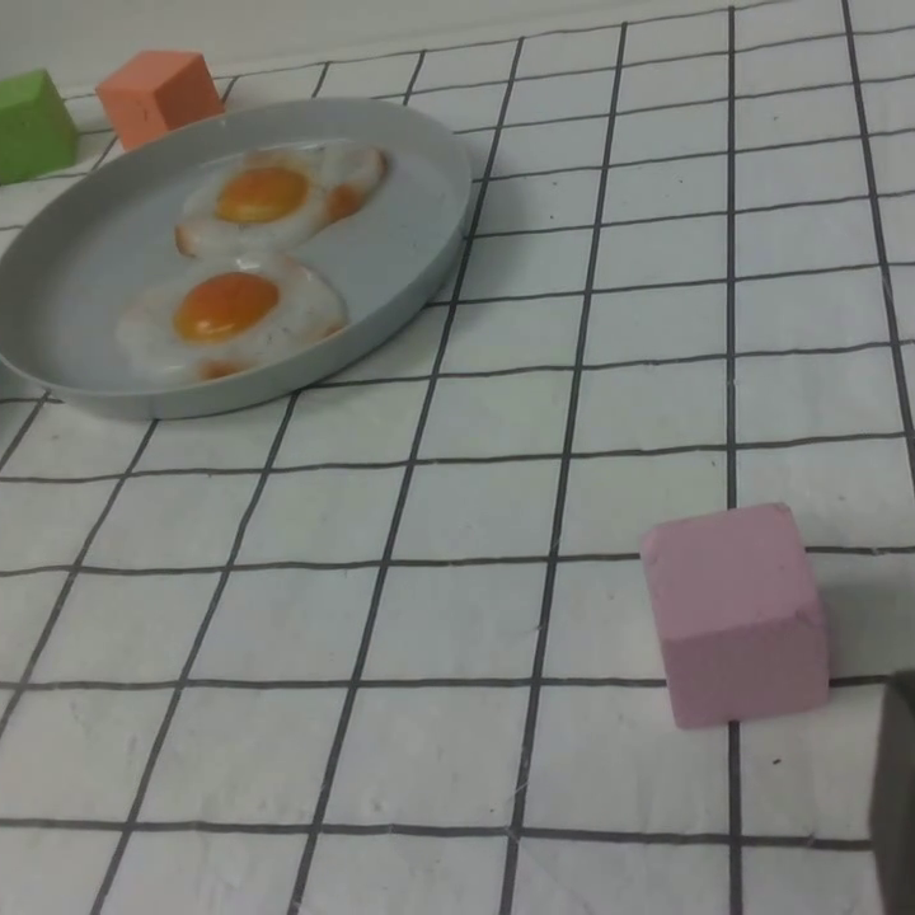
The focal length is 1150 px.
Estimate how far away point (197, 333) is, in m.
0.407
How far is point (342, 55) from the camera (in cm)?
56.2
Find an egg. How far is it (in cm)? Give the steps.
Location: (277, 192)
Endpoints: (181, 211), (376, 187)
Size in pixels = √((376 − 181)² + (211 − 187)²) = 196 px
Actual size ≈ 8.2 cm
Depth = focal length × actual size ÷ size in pixels = 1150 × 8.2 ÷ 196 = 48.1 cm
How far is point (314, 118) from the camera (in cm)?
49.1
